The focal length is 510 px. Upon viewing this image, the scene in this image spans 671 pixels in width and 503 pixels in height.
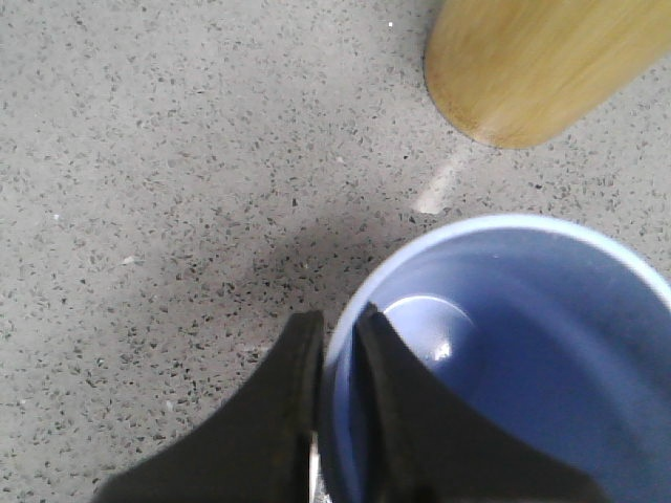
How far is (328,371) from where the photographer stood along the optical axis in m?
0.106

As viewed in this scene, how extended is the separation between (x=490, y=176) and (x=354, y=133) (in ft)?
0.211

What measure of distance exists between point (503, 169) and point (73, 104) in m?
0.193

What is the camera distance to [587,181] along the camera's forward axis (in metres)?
0.237

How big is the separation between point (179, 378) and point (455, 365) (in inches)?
4.25

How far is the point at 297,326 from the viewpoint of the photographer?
11.1 centimetres

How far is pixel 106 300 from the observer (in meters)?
0.210

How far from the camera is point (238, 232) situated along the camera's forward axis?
0.723ft

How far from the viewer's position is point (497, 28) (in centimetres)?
16.7

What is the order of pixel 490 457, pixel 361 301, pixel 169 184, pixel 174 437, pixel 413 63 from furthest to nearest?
pixel 413 63 > pixel 169 184 > pixel 174 437 > pixel 361 301 > pixel 490 457

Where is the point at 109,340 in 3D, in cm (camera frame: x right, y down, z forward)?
(-9.1, 4.5, 20.7)

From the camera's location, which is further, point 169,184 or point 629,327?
point 169,184

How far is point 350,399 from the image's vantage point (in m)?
0.112

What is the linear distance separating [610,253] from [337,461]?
75mm

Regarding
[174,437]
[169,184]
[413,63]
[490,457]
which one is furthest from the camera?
[413,63]

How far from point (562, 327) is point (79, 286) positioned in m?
0.180

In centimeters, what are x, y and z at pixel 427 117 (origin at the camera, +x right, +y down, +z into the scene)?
(4.2, -5.1, 23.7)

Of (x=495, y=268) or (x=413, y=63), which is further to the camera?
(x=413, y=63)

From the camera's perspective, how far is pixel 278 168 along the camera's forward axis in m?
0.228

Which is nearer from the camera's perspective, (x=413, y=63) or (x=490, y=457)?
(x=490, y=457)

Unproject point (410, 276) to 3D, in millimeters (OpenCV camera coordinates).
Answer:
(24, 16, 169)

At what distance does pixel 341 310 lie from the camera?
0.712 feet

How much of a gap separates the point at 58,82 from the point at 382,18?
150mm
